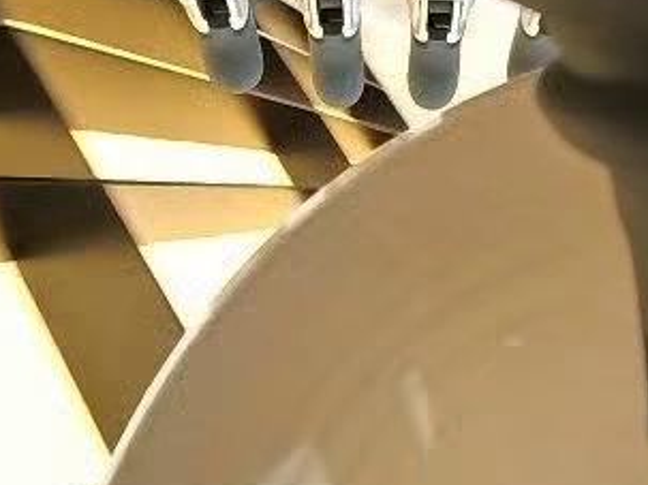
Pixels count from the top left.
closer to viewer the point at 437,475 vs the point at 338,255: the point at 338,255
the point at 247,315 to the point at 338,255 dist: 2.0 cm
distance from camera to the point at 629,407: 13.9 cm
the point at 338,447 distance from lens: 14.3 cm
